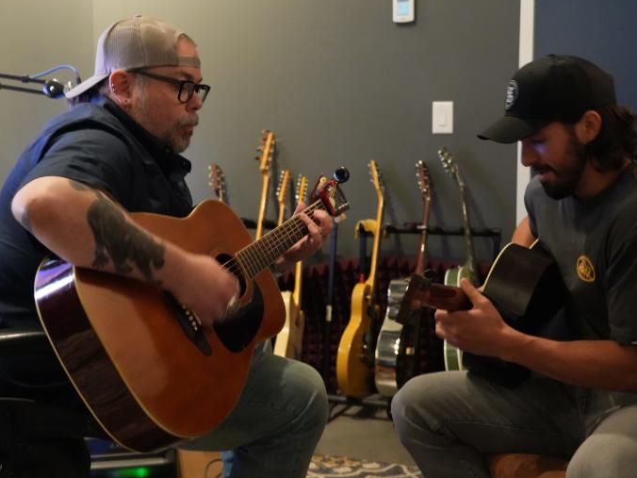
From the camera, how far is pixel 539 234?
1.87 meters

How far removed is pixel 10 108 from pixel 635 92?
2.72 meters

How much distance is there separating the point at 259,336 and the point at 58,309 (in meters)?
0.58

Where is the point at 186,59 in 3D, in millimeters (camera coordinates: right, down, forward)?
(-306, -415, 1747)

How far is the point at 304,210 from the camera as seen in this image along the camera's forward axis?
6.51ft

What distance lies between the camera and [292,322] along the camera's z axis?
10.7 ft

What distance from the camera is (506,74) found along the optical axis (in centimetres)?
328

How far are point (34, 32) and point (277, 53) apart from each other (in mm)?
1138

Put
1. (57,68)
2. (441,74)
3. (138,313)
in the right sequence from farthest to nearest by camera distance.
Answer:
(441,74) → (57,68) → (138,313)

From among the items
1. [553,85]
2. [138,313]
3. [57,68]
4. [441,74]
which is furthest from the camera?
[441,74]

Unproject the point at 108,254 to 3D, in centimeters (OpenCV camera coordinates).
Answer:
(-37, 3, 133)

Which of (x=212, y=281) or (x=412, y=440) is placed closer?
(x=212, y=281)

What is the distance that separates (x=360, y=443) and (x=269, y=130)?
1566 mm

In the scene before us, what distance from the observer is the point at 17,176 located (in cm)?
154

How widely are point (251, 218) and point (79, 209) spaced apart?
2463 mm

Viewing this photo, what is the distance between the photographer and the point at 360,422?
321 centimetres

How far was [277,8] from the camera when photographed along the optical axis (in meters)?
3.64

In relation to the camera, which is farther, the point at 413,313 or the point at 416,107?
the point at 416,107

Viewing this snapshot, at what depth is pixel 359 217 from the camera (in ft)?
11.8

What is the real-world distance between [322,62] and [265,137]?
448 mm

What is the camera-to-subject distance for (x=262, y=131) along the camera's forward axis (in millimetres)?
3649

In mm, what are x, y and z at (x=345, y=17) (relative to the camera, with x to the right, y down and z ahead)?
(126, -1039, 3517)

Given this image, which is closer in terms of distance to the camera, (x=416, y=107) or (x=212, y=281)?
(x=212, y=281)
